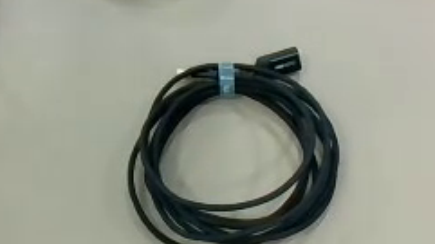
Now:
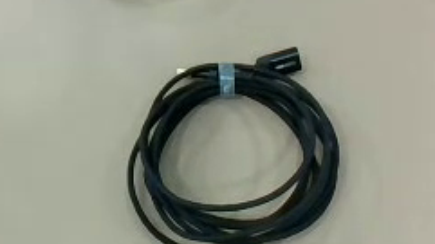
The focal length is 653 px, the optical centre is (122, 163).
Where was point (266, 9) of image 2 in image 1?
[265, 10]
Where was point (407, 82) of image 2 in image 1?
[405, 81]
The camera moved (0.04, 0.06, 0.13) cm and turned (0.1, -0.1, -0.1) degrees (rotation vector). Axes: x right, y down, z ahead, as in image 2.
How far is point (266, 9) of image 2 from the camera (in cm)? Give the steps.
Same point in image 1: (265, 10)
Lens distortion: too large to triangulate
Estimated depth ≈ 48.9 cm
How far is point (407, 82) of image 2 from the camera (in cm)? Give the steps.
Same point in image 1: (405, 81)
Lens distortion: too large to triangulate
Estimated depth ≈ 44.7 cm
